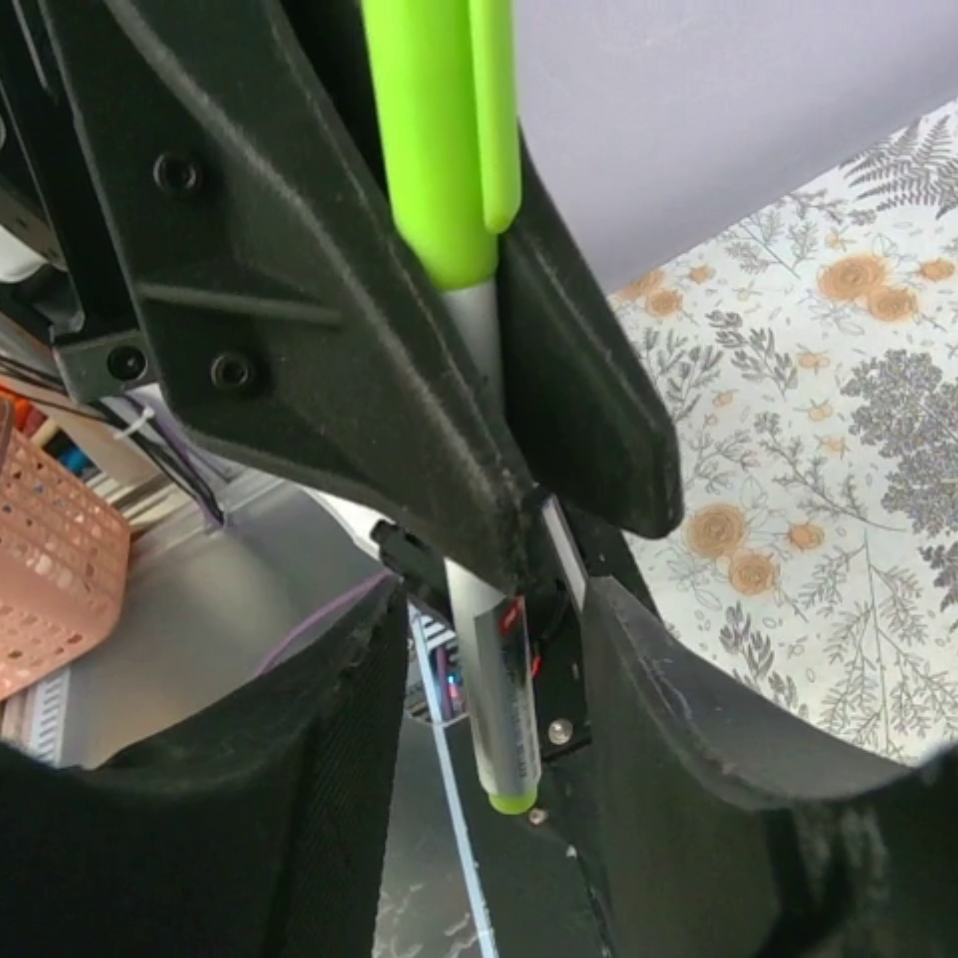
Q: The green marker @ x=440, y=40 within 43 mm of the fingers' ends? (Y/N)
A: N
